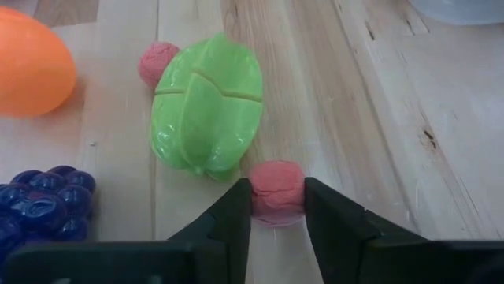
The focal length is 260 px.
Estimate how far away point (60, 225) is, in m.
0.097
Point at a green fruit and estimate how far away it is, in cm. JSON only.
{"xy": [207, 106], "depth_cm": 10.0}
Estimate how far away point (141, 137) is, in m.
0.139
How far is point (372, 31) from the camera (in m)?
0.163
